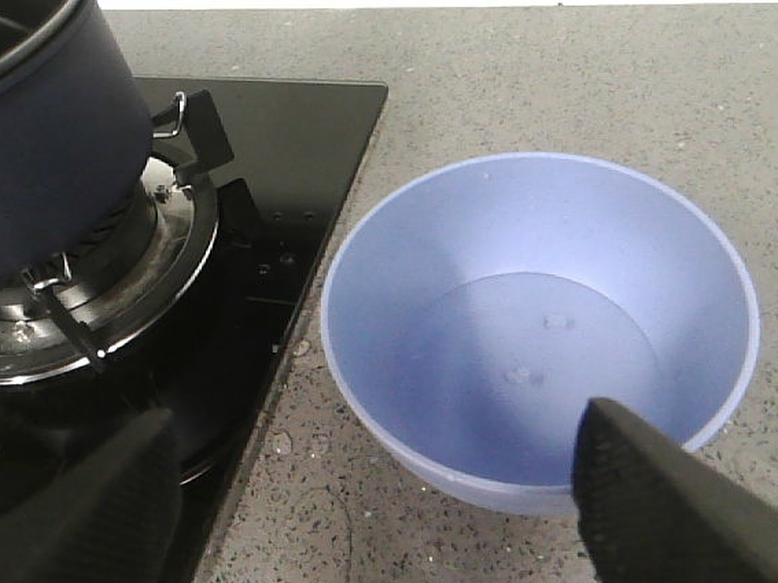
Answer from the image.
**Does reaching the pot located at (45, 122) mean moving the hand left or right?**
left

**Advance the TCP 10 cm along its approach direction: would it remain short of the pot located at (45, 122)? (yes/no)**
Yes

